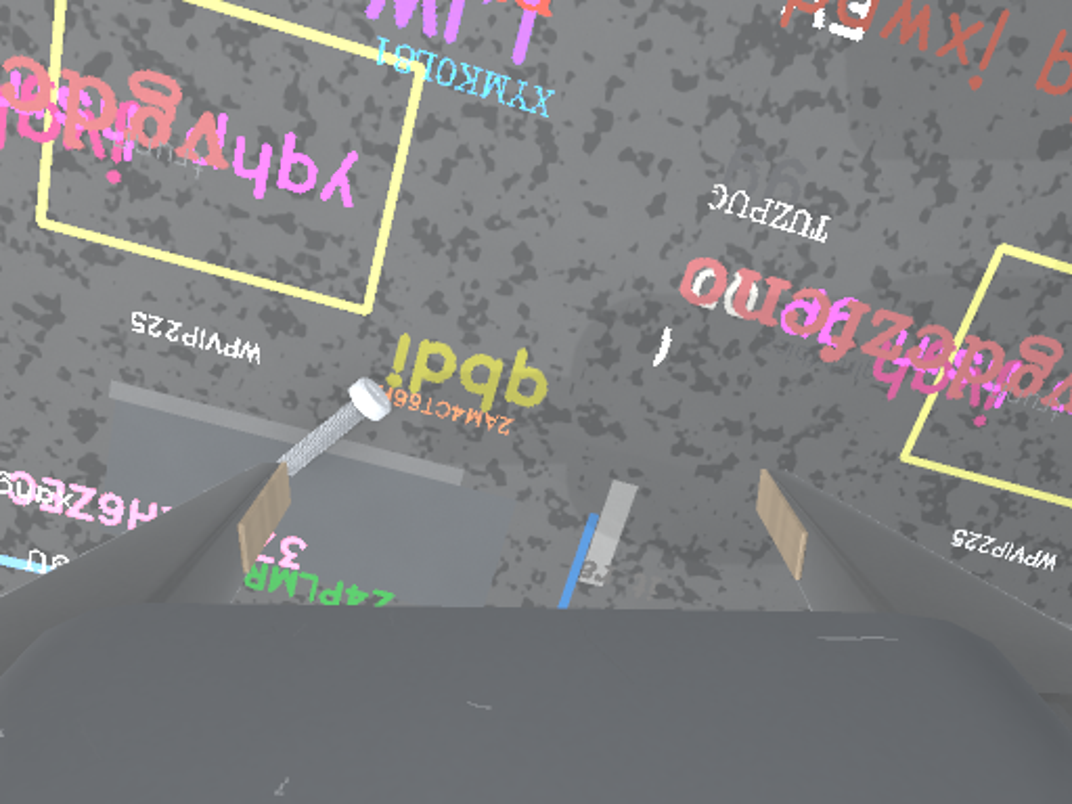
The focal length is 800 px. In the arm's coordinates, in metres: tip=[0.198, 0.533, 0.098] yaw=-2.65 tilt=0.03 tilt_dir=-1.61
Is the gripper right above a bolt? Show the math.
Bolt: at (340, 423)
Where the gripper would land: (522, 389)
Gap right in the image ≈ -0.047 m
Gap up in the image ≈ -0.008 m
Image right, in the arm's axes = (cos(yaw), sin(yaw)) = (cos(-2.65), sin(-2.65)) = (-0.882, -0.472)
Image up, in the arm's axes = (-sin(yaw), cos(yaw)) = (0.472, -0.882)
Move = gap right × image right + gap up × image up = -0.047 × (-0.882, -0.472) + (-0.008) × (0.472, -0.882) = (0.038, 0.029) m
Target = tip + move = (0.198, 0.533) + (0.038, 0.029) = (0.236, 0.562) m
Length of the move = √(0.038² + 0.029²) = 0.048 m
Lined up (within 0.02 m)? 0.048 ≥ 0.02, so no
